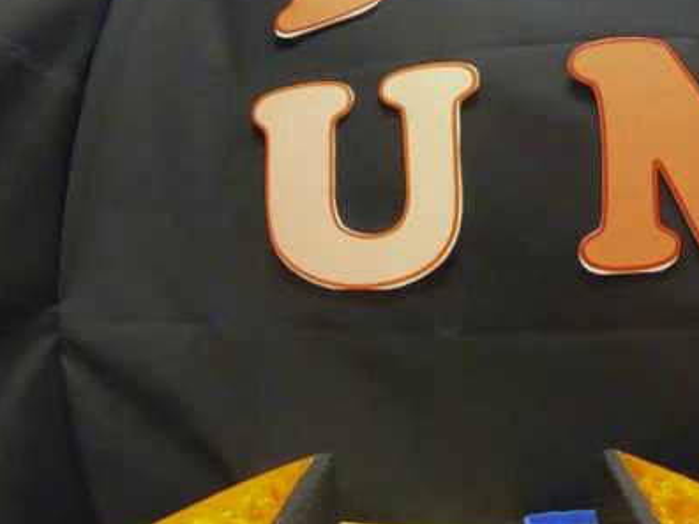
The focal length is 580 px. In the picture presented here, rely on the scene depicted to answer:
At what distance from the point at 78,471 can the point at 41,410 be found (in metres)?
0.131

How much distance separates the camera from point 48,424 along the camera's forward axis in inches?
28.66

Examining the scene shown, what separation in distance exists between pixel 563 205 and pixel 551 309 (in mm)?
140

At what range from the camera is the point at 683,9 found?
55.4cm

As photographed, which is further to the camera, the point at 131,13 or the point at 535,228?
the point at 131,13

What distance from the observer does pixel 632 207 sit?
580 millimetres

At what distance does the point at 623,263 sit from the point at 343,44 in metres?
0.509

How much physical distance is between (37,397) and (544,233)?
29.21 inches

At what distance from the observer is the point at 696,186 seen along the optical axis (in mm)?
547

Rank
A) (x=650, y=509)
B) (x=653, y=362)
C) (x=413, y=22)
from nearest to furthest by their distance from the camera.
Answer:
(x=650, y=509)
(x=653, y=362)
(x=413, y=22)

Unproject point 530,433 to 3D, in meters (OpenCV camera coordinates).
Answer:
(0.212, 0.242, 0.638)

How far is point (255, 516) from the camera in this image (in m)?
0.118

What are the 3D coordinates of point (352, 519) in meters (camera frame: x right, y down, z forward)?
(-0.013, 0.418, 0.736)

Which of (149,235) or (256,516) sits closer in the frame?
(256,516)

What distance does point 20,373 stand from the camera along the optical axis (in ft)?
2.271

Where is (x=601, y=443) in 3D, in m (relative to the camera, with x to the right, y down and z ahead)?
(0.292, 0.258, 0.604)

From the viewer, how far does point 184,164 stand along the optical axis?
828mm

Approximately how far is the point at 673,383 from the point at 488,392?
0.225 meters

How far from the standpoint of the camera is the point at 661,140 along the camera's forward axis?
0.564m

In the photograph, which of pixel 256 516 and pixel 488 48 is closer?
pixel 256 516

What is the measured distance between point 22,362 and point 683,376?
86.4cm

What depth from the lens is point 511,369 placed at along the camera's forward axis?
0.645m

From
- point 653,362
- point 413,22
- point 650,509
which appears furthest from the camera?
point 413,22
